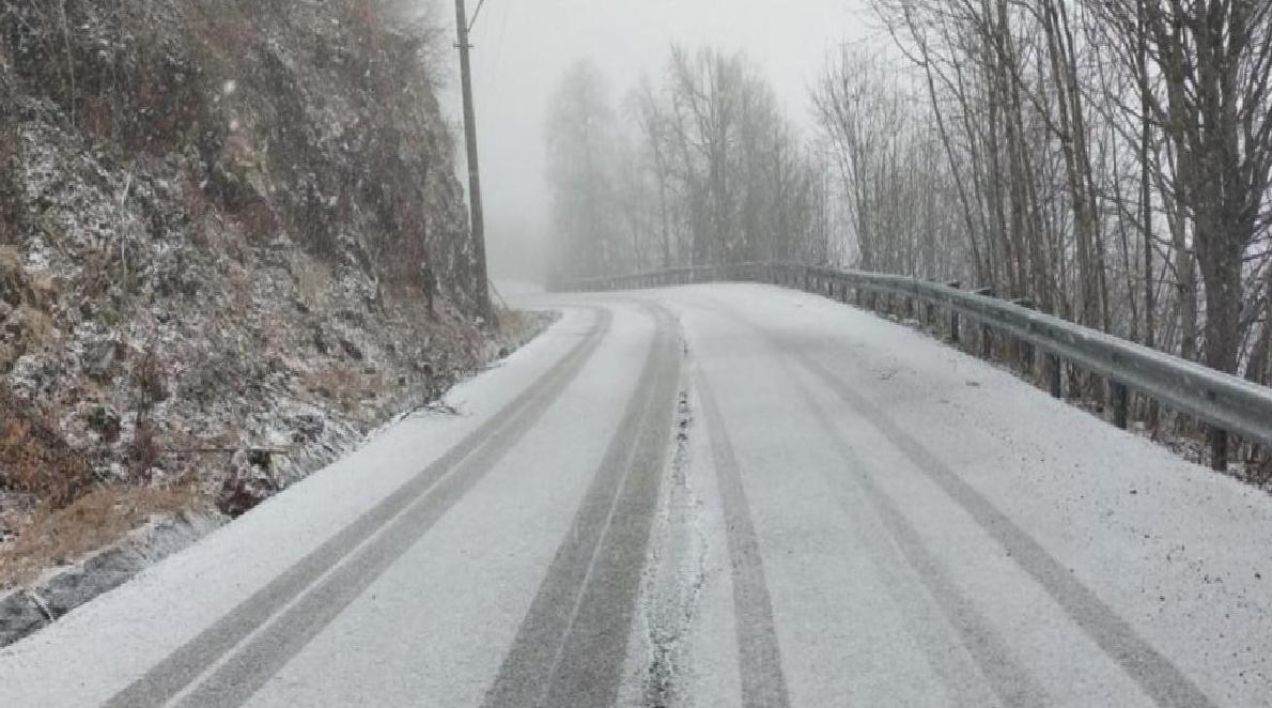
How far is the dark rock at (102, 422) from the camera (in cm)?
688.3
